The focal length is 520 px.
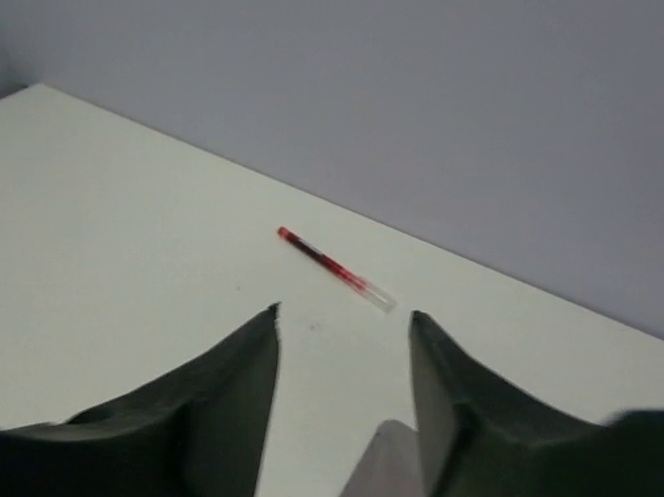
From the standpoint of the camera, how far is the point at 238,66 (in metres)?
0.511

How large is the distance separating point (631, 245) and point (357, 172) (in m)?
0.250

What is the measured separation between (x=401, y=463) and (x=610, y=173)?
0.851 feet

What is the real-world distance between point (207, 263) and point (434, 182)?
223mm

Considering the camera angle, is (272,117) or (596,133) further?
(272,117)

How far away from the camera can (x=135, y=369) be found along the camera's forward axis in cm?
41.2

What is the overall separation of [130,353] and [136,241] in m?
0.134

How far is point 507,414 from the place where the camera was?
74 millimetres

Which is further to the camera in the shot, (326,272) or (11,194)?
(11,194)

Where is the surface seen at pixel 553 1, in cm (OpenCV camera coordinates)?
(13.9, -15.5, 31.8)

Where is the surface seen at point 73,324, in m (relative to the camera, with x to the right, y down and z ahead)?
(-0.217, 0.065, 0.445)

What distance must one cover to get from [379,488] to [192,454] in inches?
8.40

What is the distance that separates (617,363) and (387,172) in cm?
25.7

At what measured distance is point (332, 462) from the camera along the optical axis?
0.354 metres

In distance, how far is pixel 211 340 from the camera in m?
0.430

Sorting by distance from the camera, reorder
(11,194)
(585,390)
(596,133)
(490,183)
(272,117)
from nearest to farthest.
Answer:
(596,133) < (585,390) < (490,183) < (272,117) < (11,194)

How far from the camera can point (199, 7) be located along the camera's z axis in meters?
0.493

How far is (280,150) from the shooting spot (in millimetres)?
552

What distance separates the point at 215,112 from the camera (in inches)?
22.54

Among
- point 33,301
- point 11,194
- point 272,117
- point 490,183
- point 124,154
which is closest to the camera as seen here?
point 490,183

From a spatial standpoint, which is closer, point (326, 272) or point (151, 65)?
point (326, 272)

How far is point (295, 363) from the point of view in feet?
1.355

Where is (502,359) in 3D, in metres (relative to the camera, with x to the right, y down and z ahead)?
(0.138, 0.090, 0.410)
